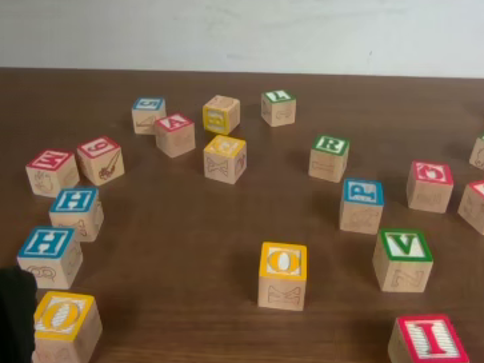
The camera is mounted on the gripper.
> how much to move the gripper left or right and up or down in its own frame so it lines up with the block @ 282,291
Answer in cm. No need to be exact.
2cm right, 14cm down
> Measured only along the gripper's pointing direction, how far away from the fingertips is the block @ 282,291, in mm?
136mm
